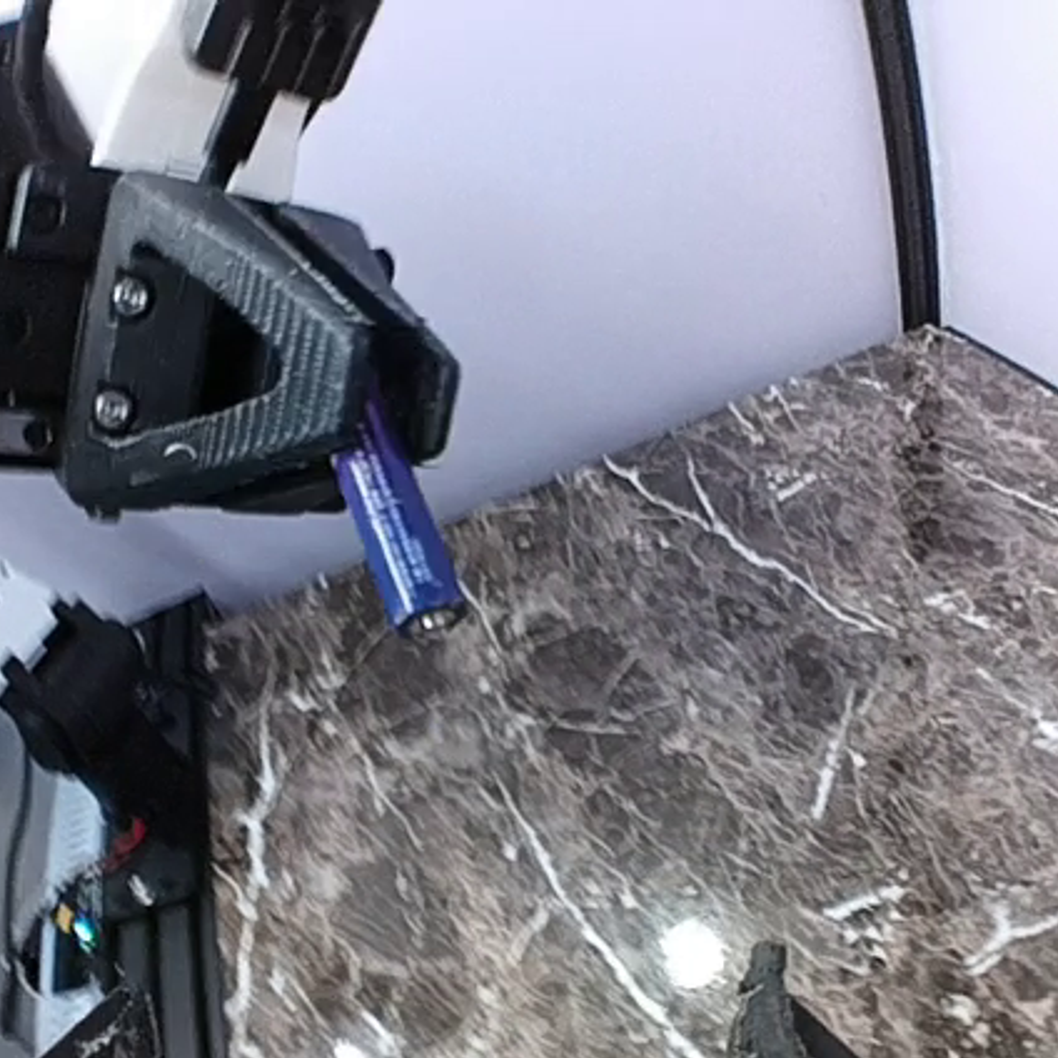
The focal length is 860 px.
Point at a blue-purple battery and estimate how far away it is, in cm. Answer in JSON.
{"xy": [400, 535], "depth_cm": 10.9}
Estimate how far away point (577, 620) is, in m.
0.548
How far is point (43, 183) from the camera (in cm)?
13.7
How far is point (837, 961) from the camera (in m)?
0.329
